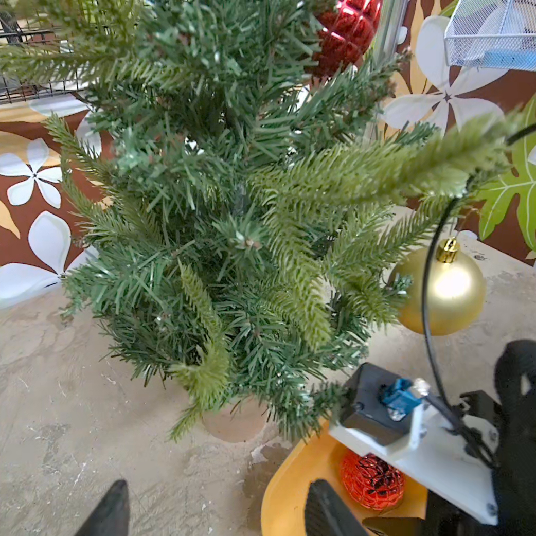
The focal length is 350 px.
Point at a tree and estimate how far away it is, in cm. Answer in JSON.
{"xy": [237, 292], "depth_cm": 19.9}
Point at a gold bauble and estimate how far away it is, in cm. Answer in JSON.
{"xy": [456, 292], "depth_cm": 21.5}
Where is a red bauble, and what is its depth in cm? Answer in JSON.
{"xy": [371, 479], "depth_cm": 30.2}
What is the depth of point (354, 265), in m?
0.24
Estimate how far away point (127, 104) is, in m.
0.18
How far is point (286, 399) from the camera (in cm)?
19.4
